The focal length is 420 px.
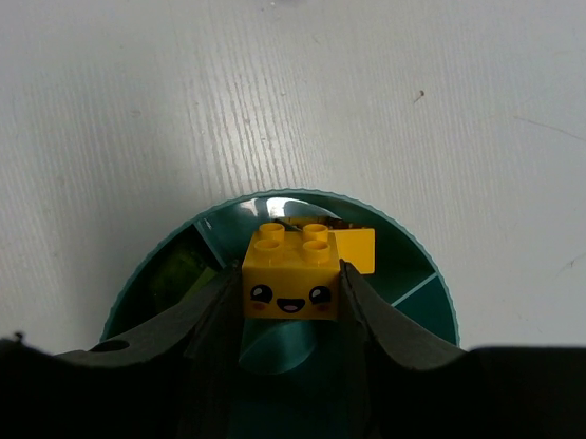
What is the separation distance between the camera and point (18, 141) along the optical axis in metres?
0.226

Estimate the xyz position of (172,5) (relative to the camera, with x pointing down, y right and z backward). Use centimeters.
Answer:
(-12.2, -6.8, -23.8)

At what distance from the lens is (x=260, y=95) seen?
0.250 meters

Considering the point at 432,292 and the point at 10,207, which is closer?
the point at 432,292

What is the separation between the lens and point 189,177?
0.245m

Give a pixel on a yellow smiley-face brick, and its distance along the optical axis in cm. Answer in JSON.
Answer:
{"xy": [290, 273], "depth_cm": 13.2}

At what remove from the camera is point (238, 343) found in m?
0.130

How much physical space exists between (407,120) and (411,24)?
0.062 meters

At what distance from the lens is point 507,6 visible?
0.916ft

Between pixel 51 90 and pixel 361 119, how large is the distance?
0.179 m

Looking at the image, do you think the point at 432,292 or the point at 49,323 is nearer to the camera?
the point at 432,292

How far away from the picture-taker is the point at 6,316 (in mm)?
230

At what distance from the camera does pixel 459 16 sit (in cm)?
27.3

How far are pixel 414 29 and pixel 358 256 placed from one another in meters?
0.177

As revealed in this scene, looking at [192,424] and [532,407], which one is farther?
[192,424]

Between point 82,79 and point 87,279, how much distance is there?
0.111m

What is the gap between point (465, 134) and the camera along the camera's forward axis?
0.278 metres

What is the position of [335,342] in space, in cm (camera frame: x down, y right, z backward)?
(5.8, 2.0, -19.2)
